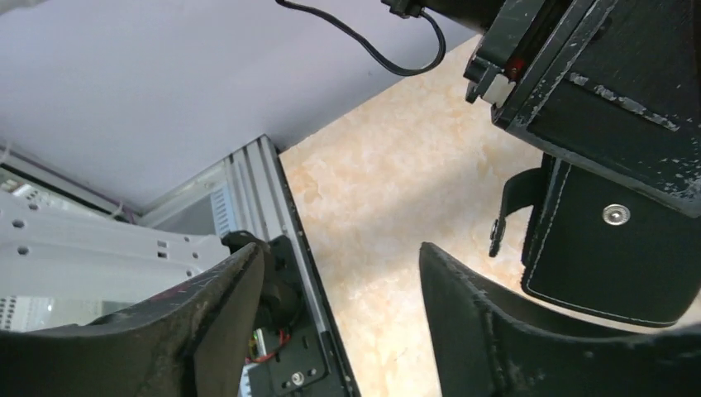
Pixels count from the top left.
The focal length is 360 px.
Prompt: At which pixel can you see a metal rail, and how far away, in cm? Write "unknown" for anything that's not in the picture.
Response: (289, 223), 52.8 centimetres

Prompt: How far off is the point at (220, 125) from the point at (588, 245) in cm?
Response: 56.4 centimetres.

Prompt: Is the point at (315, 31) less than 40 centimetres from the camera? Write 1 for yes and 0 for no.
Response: 0

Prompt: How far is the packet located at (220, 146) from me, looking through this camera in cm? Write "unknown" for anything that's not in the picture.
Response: unknown

